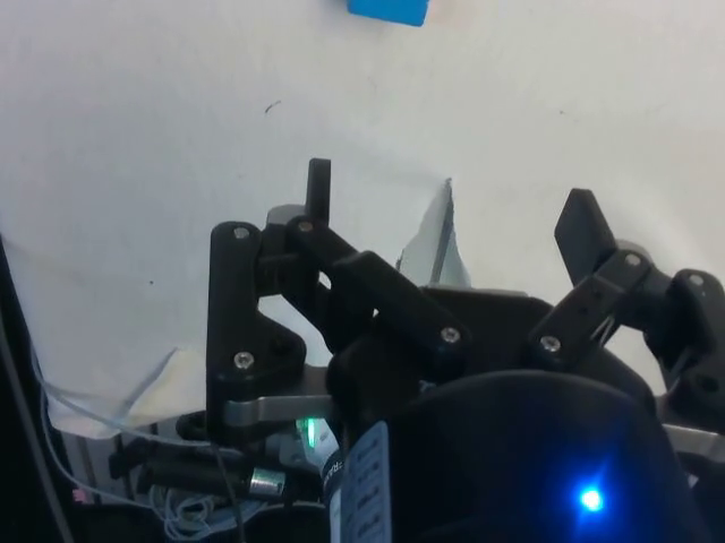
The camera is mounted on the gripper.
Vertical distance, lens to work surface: 49cm
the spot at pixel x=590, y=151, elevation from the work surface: 0cm
